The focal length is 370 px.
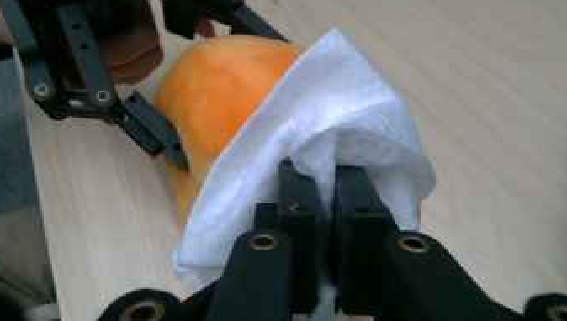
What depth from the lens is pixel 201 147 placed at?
0.118 m

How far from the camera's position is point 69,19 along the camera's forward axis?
0.155 m

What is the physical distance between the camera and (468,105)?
0.972 ft

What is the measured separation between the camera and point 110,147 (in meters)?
0.278

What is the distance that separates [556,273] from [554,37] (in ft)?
0.811

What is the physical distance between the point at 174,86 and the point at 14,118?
1423 millimetres

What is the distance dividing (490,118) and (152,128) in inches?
10.10

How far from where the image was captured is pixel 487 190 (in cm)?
24.7

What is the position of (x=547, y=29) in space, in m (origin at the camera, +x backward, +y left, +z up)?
(-0.354, -0.257, 0.128)

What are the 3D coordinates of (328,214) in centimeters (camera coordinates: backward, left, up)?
(-8.8, -1.1, -1.3)

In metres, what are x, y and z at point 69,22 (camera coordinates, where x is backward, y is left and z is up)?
(-0.155, 0.092, 0.060)

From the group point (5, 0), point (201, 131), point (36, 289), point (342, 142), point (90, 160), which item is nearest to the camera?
point (342, 142)

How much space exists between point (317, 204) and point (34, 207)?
1.208 ft

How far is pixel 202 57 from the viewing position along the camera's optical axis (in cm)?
13.0

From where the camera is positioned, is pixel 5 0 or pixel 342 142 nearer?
pixel 342 142

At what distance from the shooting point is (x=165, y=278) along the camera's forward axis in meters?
0.216

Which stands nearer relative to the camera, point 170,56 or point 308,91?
point 308,91

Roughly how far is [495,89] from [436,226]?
0.487 feet

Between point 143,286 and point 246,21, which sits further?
point 143,286

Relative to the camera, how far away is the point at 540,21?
36.3 cm

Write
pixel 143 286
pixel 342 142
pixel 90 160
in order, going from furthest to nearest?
pixel 90 160
pixel 143 286
pixel 342 142

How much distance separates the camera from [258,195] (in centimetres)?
9.2

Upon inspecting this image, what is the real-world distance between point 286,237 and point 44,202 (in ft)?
0.803
